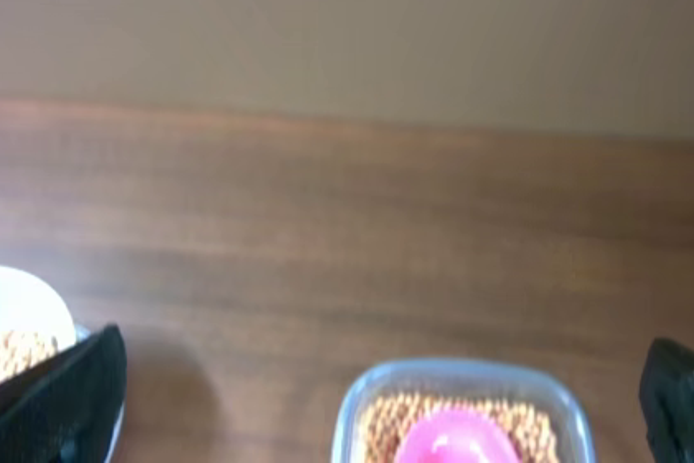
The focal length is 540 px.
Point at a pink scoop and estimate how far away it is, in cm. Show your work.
Pixel: (454, 437)
Edges: (406, 435), (506, 435)
Size in pixels = 506 - 406 = 100 px
Actual size: about 6.5 cm
Depth = focal length * actual size / size in pixels = 540 * 6.5 / 100 = 35.1 cm
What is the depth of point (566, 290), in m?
0.477
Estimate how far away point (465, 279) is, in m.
0.480
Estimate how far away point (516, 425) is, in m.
0.368
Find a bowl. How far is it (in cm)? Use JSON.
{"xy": [447, 378], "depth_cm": 35.9}
